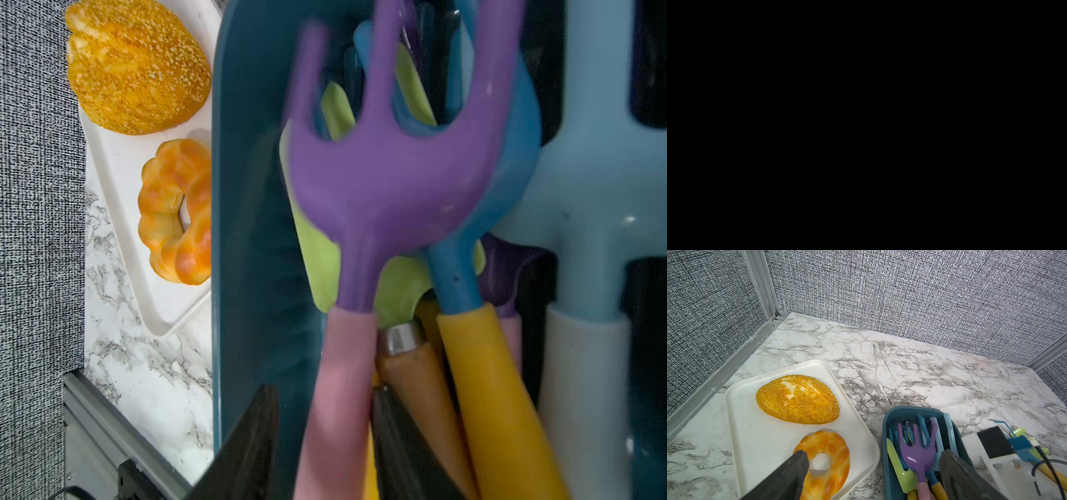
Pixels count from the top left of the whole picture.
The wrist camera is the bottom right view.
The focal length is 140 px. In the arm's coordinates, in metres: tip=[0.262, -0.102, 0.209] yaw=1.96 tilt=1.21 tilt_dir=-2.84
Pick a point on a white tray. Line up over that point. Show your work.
White tray: at (753, 440)
Spot straight below the gripper: (846, 488)
Gap right in the image ≈ -0.177 m
Gap up in the image ≈ 0.066 m
Image right, in the arm's axes = (cos(yaw), sin(yaw)) = (cos(1.96), sin(1.96)) = (-0.379, 0.925)
Image up, in the arm's axes = (-sin(yaw), cos(yaw)) = (-0.925, -0.379)
Move = gap right * image right + gap up * image up = -0.177 * (-0.379, 0.925) + 0.066 * (-0.925, -0.379) = (0.006, -0.189) m
New position = tip + move = (0.262, -0.102) + (0.006, -0.189) = (0.268, -0.291) m
Length of the move = sqrt(0.006^2 + (-0.189)^2) = 0.189 m
Already lined up (within 0.02 m)? 0.189 >= 0.02, so no
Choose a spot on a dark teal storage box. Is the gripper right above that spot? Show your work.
Dark teal storage box: at (909, 410)
Spot straight below the gripper: (846, 488)
Gap right in the image ≈ 0.115 m
Gap up in the image ≈ 0.125 m
Image right, in the arm's axes = (cos(yaw), sin(yaw)) = (cos(1.96), sin(1.96)) = (-0.379, 0.925)
Image up, in the arm's axes = (-sin(yaw), cos(yaw)) = (-0.925, -0.379)
Move = gap right * image right + gap up * image up = 0.115 * (-0.379, 0.925) + 0.125 * (-0.925, -0.379) = (-0.159, 0.059) m
New position = tip + move = (0.262, -0.102) + (-0.159, 0.059) = (0.103, -0.043) m
Length of the move = sqrt((-0.159)^2 + 0.059^2) = 0.170 m
Lined up (within 0.02 m)? 0.170 >= 0.02, so no
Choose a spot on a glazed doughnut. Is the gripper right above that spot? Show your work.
Glazed doughnut: at (827, 461)
Spot straight below the gripper: (846, 488)
Gap right in the image ≈ -0.039 m
Gap up in the image ≈ 0.037 m
Image right, in the arm's axes = (cos(yaw), sin(yaw)) = (cos(1.96), sin(1.96)) = (-0.379, 0.925)
Image up, in the arm's axes = (-sin(yaw), cos(yaw)) = (-0.925, -0.379)
Move = gap right * image right + gap up * image up = -0.039 * (-0.379, 0.925) + 0.037 * (-0.925, -0.379) = (-0.019, -0.050) m
New position = tip + move = (0.262, -0.102) + (-0.019, -0.050) = (0.243, -0.152) m
Length of the move = sqrt((-0.019)^2 + (-0.050)^2) = 0.053 m
Lined up (within 0.02 m)? 0.053 >= 0.02, so no
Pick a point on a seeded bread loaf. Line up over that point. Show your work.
Seeded bread loaf: at (797, 399)
Spot straight below the gripper: (846, 488)
Gap right in the image ≈ -0.111 m
Gap up in the image ≈ 0.124 m
Image right, in the arm's axes = (cos(yaw), sin(yaw)) = (cos(1.96), sin(1.96)) = (-0.379, 0.925)
Image up, in the arm's axes = (-sin(yaw), cos(yaw)) = (-0.925, -0.379)
Move = gap right * image right + gap up * image up = -0.111 * (-0.379, 0.925) + 0.124 * (-0.925, -0.379) = (-0.073, -0.150) m
New position = tip + move = (0.262, -0.102) + (-0.073, -0.150) = (0.189, -0.252) m
Length of the move = sqrt((-0.073)^2 + (-0.150)^2) = 0.167 m
Already lined up (within 0.02 m)? 0.167 >= 0.02, so no
